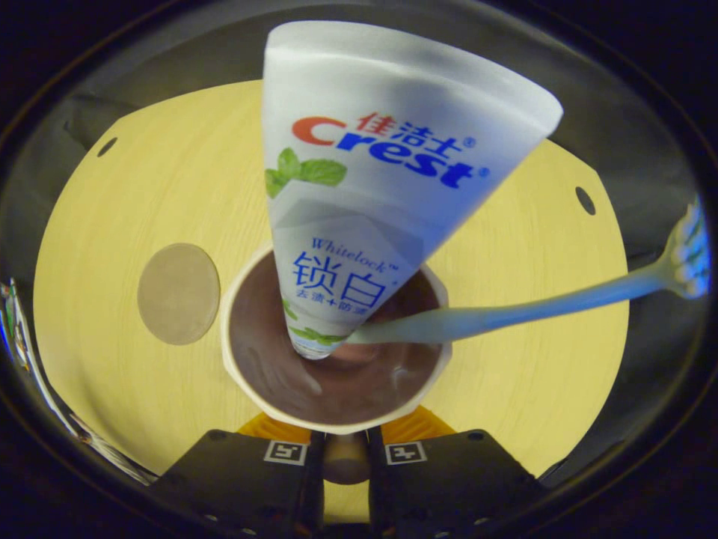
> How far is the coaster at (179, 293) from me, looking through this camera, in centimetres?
15.1cm
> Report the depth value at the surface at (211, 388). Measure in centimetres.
13.7cm
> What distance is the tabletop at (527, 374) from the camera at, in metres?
0.162m
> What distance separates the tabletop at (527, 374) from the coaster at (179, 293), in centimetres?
31.5cm
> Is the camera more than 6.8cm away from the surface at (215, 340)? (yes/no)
yes
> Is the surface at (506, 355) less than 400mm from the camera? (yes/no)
yes
